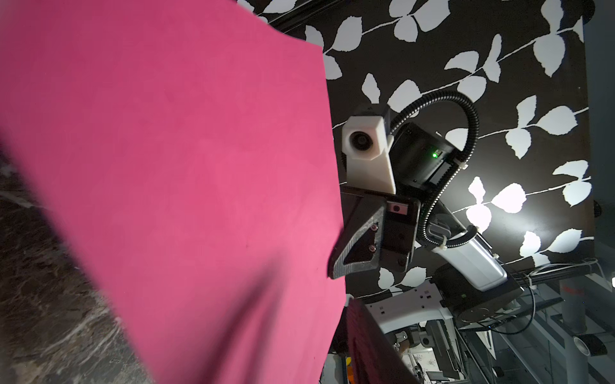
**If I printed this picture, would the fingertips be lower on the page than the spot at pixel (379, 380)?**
no

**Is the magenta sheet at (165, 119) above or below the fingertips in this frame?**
above

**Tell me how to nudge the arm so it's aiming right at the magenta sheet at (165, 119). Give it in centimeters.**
2.8 cm to the left, 8.0 cm up

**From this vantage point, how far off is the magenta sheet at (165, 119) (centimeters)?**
4.3 cm

